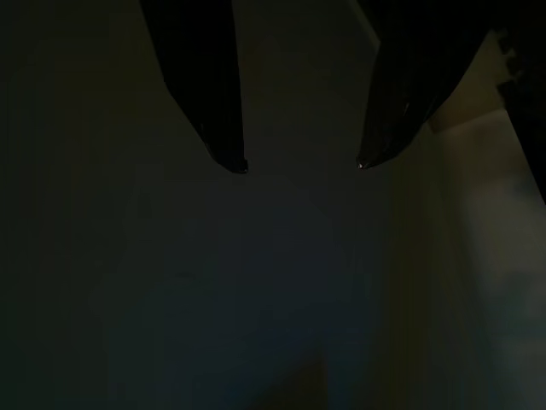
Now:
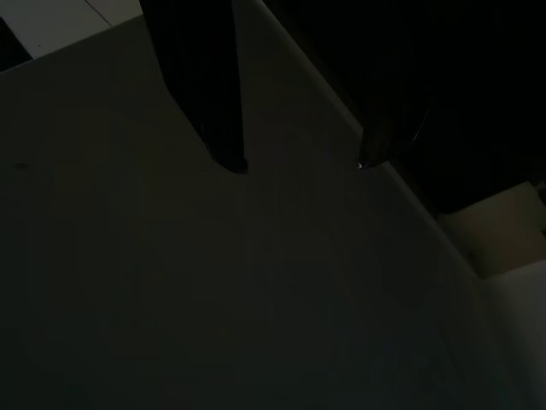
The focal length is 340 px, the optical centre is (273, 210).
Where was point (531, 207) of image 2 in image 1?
[485, 54]
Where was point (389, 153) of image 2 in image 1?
on the gripper
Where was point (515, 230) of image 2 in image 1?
[467, 80]
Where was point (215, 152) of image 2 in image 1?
on the gripper
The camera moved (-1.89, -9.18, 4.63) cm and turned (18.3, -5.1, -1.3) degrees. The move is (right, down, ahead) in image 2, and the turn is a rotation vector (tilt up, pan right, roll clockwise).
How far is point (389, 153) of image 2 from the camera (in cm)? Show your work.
In image 1: it moves with the camera, so can't triangulate
Estimated depth ≈ 8.7 cm
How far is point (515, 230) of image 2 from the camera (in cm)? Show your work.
In image 1: (467, 80)
Lens distortion: small
Without the rotation = (467, 80) rotated by (-18.3, 5.1, 1.3) degrees = (496, 195)
Shift in y = 195 - 230 = -35 px
Pixels from centre = 195 - 210 = -15 px
Depth = (focal length · move down - pixels from centre · move ahead) / shift = (340 · (-9.18) - (-15) · 4.63) / (-35) = (-3121.2 - (-69.45)) / (-35) = -3051.75 / (-35) = 87.2 cm
